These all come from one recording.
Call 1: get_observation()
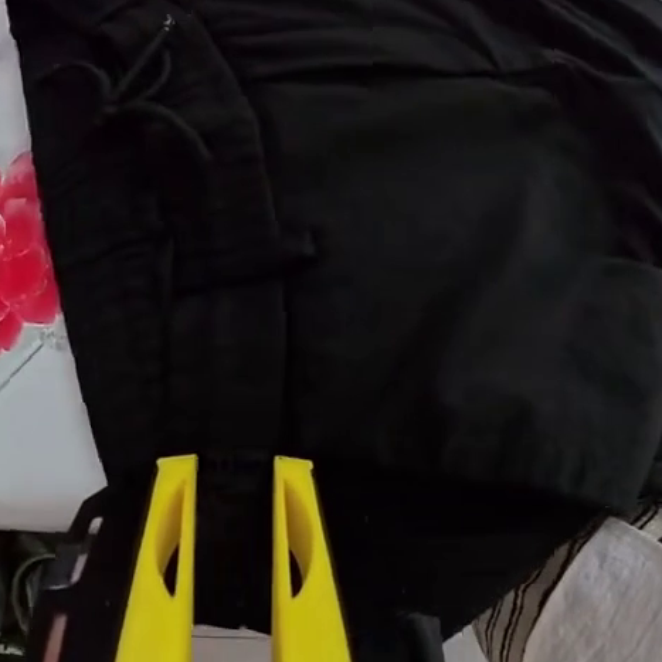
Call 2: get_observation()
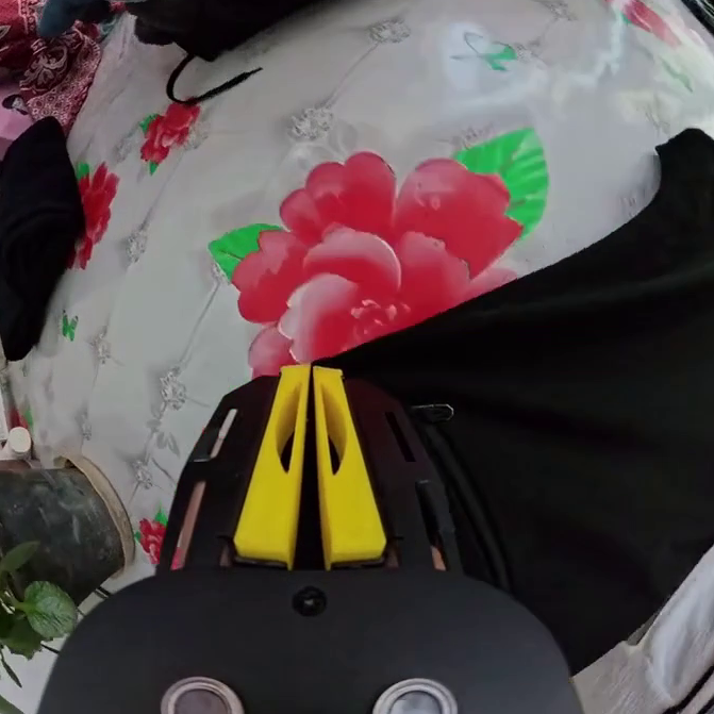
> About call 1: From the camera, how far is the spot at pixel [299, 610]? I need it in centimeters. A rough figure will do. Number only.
6
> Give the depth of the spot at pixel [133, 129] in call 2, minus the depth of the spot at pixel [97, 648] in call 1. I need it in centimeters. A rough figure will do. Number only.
15
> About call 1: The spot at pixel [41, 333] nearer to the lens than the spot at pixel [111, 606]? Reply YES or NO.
NO
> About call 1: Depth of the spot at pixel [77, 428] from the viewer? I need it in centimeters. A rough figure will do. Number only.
15
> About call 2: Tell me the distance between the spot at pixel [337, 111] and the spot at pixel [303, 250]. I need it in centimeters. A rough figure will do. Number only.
10
